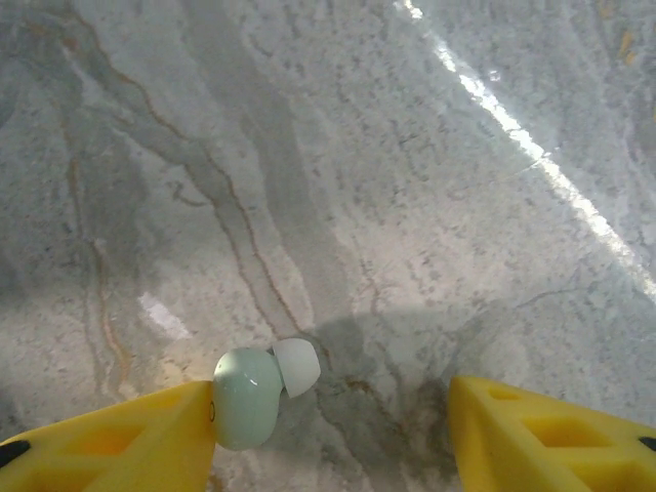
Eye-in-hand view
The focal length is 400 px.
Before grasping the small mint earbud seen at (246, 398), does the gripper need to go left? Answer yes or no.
yes

